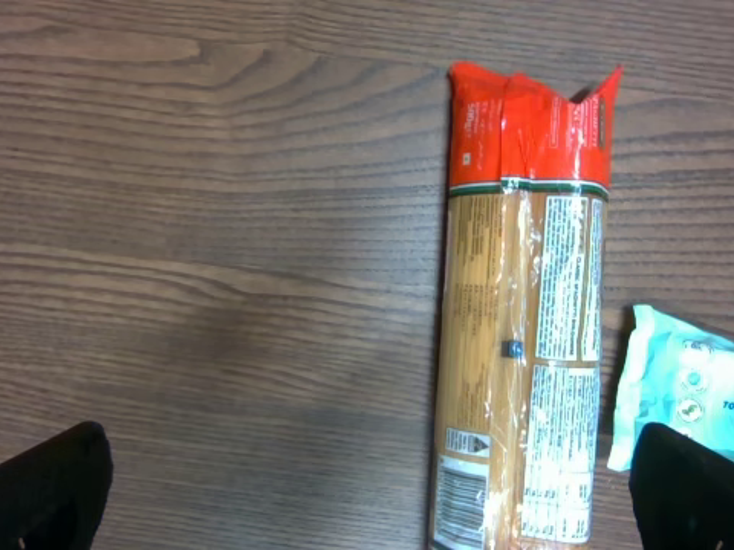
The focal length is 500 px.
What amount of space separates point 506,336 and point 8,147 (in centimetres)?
28.7

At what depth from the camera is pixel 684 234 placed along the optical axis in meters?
0.274

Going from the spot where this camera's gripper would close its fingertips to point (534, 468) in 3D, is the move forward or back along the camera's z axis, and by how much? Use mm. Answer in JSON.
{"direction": "forward", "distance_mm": 132}

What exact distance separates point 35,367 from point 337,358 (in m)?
0.168

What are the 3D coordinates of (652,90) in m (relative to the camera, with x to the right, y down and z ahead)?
(0.159, -0.103, 0.275)

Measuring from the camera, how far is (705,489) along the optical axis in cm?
7.0

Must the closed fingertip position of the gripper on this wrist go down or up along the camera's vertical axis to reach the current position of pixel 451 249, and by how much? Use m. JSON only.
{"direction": "up", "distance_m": 0.047}

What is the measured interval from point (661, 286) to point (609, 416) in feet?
0.254

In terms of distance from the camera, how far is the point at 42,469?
2.91 inches

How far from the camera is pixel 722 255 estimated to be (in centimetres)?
27.4

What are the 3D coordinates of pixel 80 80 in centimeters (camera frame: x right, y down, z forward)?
(-16.0, -10.9, 27.4)

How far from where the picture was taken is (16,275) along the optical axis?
0.898ft

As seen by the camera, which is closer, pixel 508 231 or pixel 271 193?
pixel 508 231

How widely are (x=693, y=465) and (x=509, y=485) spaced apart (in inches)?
6.70

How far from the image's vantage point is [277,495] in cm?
27.2

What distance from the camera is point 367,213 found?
0.898 ft

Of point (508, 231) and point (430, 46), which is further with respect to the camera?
point (430, 46)

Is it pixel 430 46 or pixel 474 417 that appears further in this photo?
pixel 430 46

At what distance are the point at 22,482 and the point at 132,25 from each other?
0.278 m

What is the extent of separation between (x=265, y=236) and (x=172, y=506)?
15.9 cm

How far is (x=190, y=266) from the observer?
273 mm

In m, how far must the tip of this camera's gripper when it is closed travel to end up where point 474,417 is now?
0.153

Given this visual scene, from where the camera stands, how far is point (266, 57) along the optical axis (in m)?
0.275

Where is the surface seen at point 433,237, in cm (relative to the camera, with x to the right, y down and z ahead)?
(3.7, -2.1, 27.4)

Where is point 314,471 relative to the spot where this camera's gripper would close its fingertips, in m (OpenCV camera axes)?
(-0.027, 0.074, 0.177)
